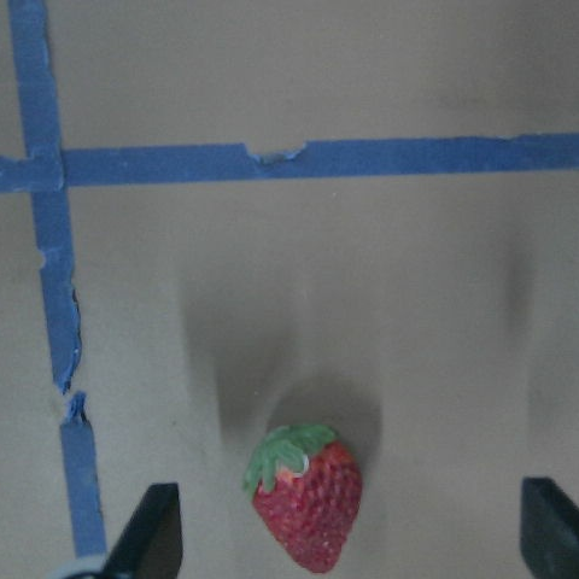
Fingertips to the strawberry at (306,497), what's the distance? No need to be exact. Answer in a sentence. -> The straight-line distance between the gripper tips and the strawberry at (306,497) is 0.02 m.
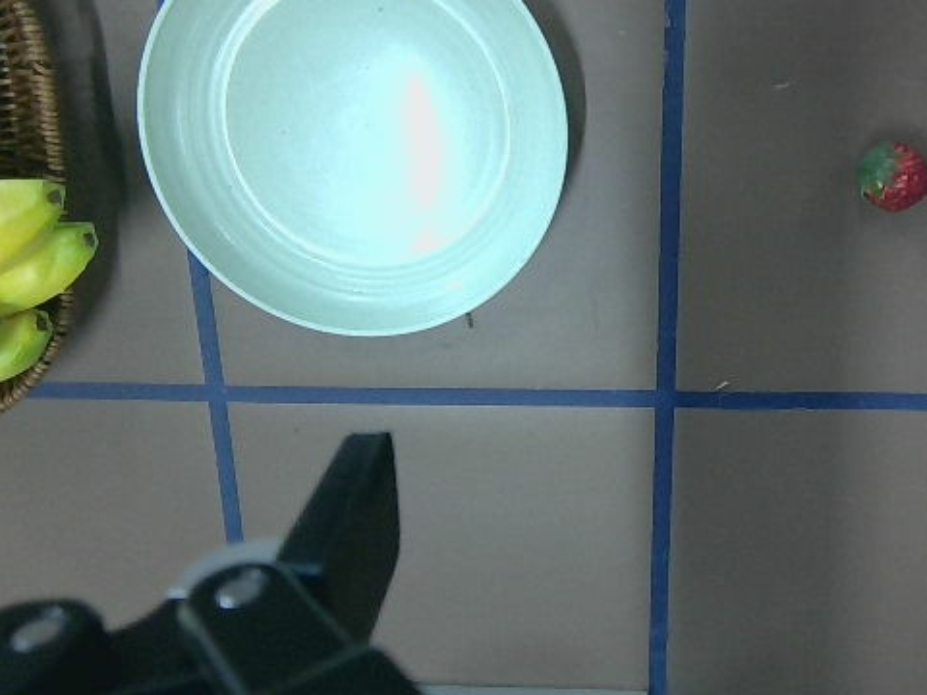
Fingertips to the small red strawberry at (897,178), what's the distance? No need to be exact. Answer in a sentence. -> The straight-line distance between the gripper tips and the small red strawberry at (897,178) is 0.28 m.
